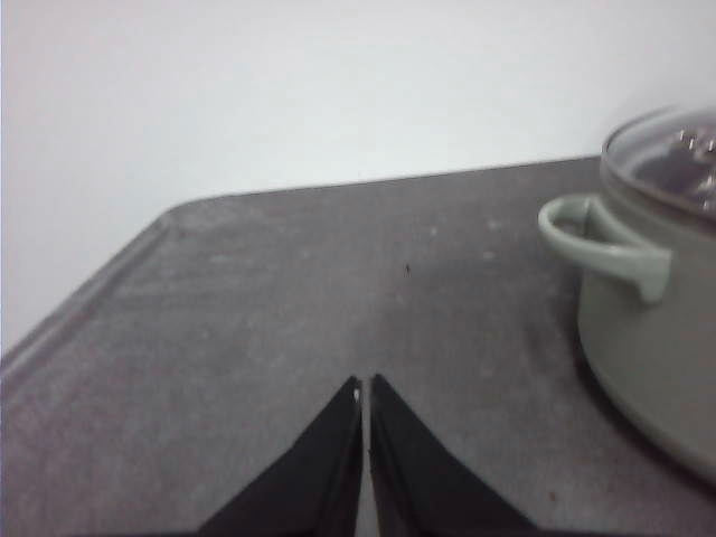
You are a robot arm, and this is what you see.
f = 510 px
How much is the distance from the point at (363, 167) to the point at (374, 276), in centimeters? About 29.8 cm.
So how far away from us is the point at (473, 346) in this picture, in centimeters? Close to 37.4 cm.
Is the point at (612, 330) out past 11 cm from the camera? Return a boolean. True
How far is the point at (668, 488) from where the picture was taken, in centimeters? 25.3 cm.
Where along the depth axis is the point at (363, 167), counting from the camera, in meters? Roughly 0.744 m from the viewpoint.
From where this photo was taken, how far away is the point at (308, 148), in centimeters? Maybe 73.6 cm.
